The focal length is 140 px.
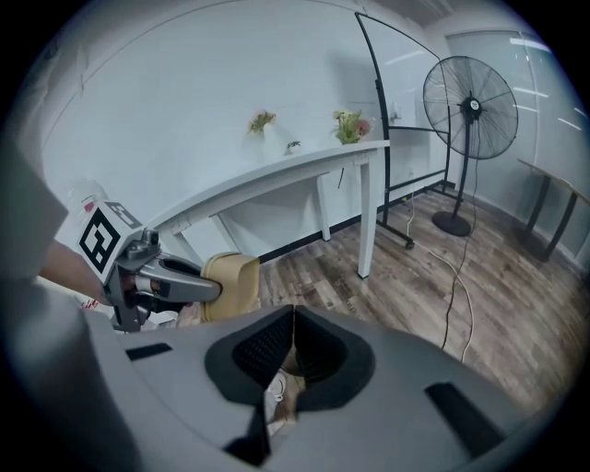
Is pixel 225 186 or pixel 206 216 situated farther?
pixel 206 216

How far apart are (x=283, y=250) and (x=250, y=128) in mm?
934

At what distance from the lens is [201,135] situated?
620 millimetres

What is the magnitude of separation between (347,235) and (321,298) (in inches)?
25.79

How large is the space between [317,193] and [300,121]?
1.687 feet

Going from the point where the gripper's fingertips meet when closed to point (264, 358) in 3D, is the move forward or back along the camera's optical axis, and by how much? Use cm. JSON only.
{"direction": "back", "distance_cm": 3.8}

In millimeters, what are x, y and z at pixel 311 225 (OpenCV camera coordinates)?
(122, -98, 1180)

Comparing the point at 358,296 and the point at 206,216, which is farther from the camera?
the point at 358,296

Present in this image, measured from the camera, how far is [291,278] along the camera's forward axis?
0.99 meters

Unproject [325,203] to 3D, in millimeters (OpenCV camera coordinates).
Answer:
(242, -281, 1129)

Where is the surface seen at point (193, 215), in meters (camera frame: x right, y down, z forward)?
(-0.299, -0.062, 0.343)

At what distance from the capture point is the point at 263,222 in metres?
1.03

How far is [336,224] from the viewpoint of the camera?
1.27m

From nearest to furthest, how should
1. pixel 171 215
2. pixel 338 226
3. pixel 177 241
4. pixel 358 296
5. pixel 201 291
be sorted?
pixel 201 291
pixel 171 215
pixel 177 241
pixel 358 296
pixel 338 226

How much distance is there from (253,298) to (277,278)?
800 mm

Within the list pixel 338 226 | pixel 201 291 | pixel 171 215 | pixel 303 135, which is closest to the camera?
pixel 201 291

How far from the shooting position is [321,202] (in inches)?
40.19

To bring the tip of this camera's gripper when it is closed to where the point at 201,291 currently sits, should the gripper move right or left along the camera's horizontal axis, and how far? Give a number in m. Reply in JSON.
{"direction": "left", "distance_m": 0.114}

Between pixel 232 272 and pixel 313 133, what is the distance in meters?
1.02

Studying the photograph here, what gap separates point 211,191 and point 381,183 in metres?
1.46

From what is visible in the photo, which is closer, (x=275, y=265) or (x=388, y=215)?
(x=275, y=265)

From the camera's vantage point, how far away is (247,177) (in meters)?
0.33

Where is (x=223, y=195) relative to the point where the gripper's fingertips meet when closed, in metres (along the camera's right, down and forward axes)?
(-0.194, -0.165, 0.239)

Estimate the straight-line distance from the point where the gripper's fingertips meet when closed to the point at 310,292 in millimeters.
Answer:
817

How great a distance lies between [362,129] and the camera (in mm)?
413

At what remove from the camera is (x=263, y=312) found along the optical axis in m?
0.10

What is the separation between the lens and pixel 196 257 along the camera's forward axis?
43.6 centimetres
